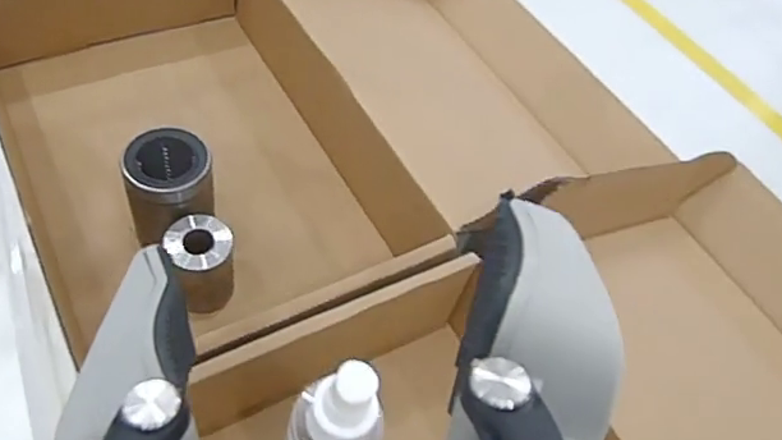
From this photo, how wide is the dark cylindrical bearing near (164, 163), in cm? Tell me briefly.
The true width of the dark cylindrical bearing near (164, 163) is 4.6 cm.
